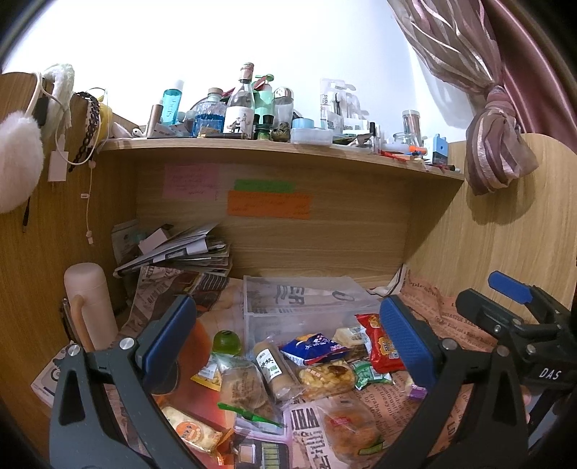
- Which of pixel column 121, row 210 and pixel column 412, row 268 is the camera farther from?
- My answer is pixel column 412, row 268.
- what is distance between pixel column 477, row 223 and pixel column 320, row 105
- About 45.3 centimeters apart.
- Tell me how much more distant pixel column 320, row 105 is than pixel column 425, row 339.
- 40.3 centimeters farther.
- How far into the scene is pixel column 430, row 269, counting from the camera?
- Approximately 49.0 centimeters.
- How far off is pixel column 477, row 223 from whoever took this picture?
- Maybe 34.2 centimeters.
- What's the depth to pixel column 403, row 245?
- 62.0 centimeters, roughly.
